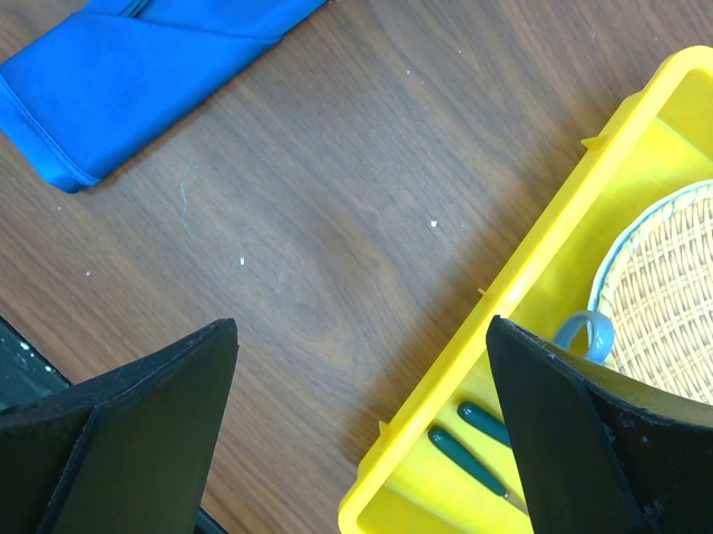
**Question:** Give the distance from the end effector fingertips to the woven round dish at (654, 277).
**Answer:** 9.6 inches

**Question:** If the end effector travels 20 inches straight along where it's pointed, does it stop short of the yellow tray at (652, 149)?
**Answer:** No

**Question:** Relative to the gripper, is the yellow tray on the left?
**Answer:** No

